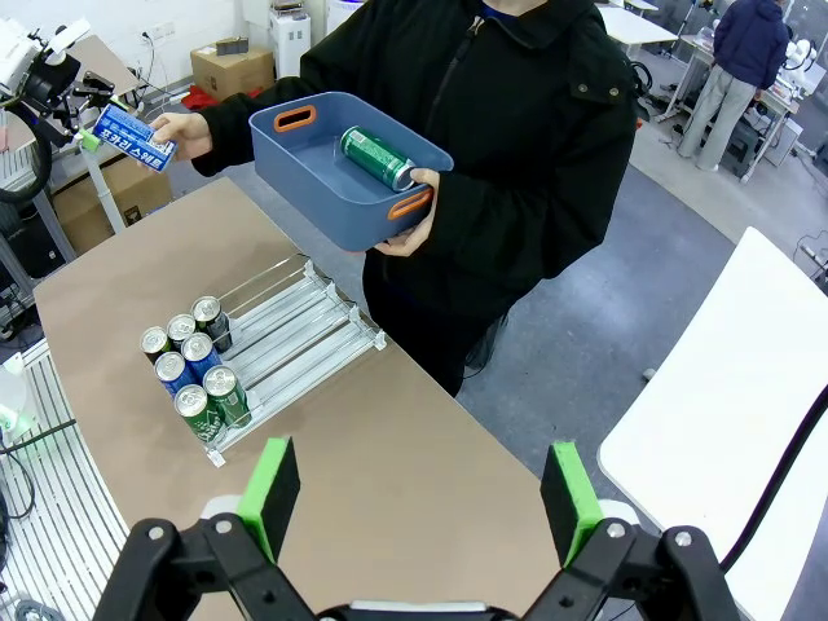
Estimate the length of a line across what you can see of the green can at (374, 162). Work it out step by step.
Real span ≈ 5.3 cm
Endpoints: (368, 173), (387, 145)
Span in pixels = √((387 − 368)² + (173 − 145)²) = 34 px
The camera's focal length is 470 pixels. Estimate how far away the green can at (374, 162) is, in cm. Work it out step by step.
Distance from the camera = focal length × real span ÷ span in pixels = 470 × 5.3 ÷ 34 = 73.3 cm
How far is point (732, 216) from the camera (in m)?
2.808
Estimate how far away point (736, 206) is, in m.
2.903
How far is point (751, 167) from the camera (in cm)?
306.8
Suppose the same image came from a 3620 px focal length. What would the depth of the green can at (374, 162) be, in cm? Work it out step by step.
Distance from the camera = focal length × real span ÷ span in pixels = 3620 × 5.3 ÷ 34 = 564.3 cm
